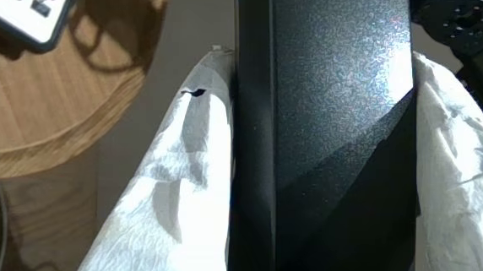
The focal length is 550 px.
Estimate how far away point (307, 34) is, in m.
0.098
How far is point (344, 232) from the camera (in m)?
0.096
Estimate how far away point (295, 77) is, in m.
0.097
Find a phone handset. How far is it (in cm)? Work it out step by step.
Position in the image: (318, 65)
Opposite edges: (237, 79), (412, 80)
Apparent span = sqrt((412 - 237)^2 + (80 - 79)^2) = 175 px
True span ≈ 3.2 cm
Depth = focal length * true span / apparent span = 550 * 3.2 / 175 = 10.1 cm
